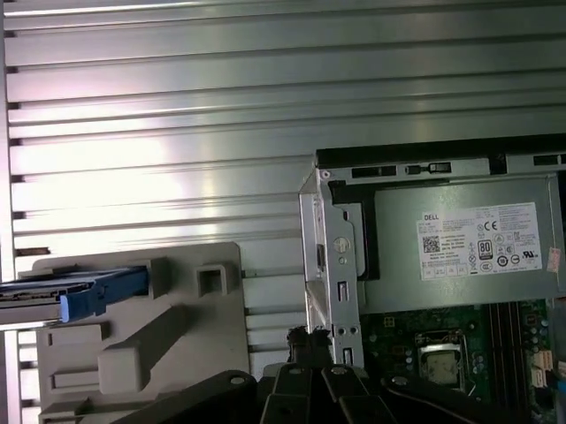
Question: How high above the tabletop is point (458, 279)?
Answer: 16 cm.

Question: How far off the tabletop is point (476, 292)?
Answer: 16 cm.

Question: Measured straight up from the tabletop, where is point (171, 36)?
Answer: 0 cm.

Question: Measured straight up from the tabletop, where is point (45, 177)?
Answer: 0 cm.

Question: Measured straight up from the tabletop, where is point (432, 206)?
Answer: 16 cm.

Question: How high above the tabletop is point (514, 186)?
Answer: 16 cm.

